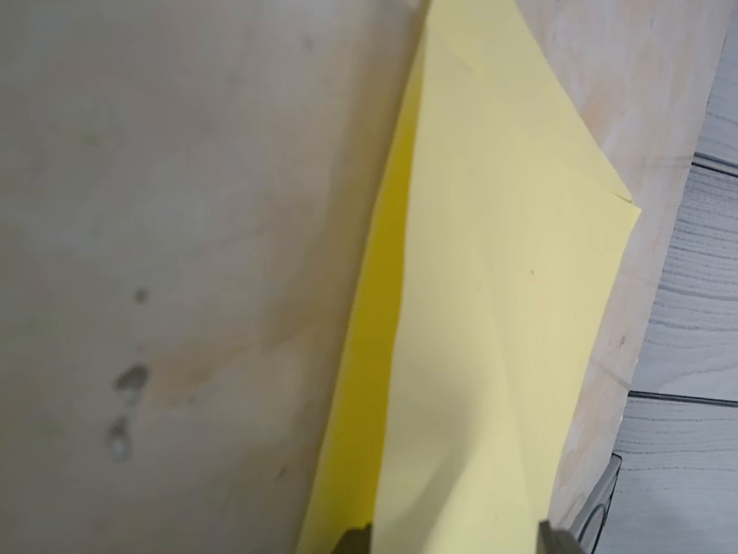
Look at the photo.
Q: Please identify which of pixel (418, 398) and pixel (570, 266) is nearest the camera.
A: Pixel (418, 398)
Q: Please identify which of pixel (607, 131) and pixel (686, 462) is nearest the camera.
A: Pixel (607, 131)
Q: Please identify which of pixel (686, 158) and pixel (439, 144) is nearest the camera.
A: Pixel (439, 144)
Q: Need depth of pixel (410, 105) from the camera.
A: ~3.1 inches
